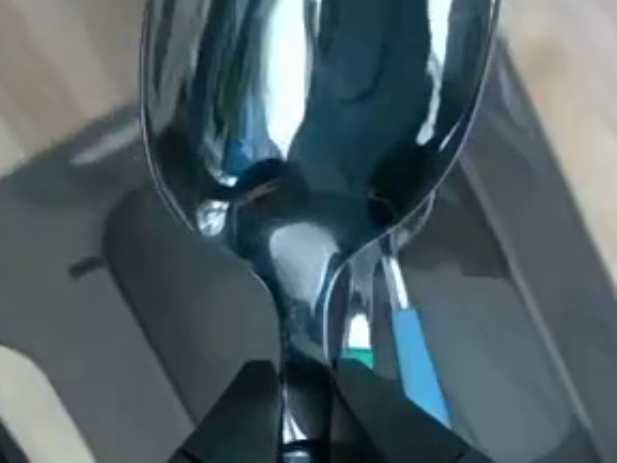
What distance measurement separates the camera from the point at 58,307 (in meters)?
0.240

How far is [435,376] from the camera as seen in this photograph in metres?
0.231

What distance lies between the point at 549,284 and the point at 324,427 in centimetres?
15.0

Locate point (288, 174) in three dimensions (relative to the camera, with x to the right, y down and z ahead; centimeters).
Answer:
(-0.3, -0.8, 10.5)

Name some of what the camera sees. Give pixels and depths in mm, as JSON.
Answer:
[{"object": "shiny silver spoon", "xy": [315, 48], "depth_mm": 103}]

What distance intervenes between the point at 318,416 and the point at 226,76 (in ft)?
0.165

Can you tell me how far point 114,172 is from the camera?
0.758 ft

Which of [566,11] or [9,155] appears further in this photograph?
[9,155]

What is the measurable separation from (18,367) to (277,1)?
194 mm

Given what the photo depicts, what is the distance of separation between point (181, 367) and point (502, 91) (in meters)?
0.137

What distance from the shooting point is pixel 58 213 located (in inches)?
9.26

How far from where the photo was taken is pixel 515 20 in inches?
8.43

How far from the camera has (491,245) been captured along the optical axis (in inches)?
8.83

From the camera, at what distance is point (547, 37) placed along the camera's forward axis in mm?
214

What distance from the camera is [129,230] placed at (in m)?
0.233

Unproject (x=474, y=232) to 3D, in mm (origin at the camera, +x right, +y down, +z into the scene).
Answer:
(51, 1, 224)

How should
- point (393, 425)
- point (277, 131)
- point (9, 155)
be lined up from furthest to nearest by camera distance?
point (9, 155)
point (277, 131)
point (393, 425)

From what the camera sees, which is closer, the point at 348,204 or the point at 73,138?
the point at 348,204
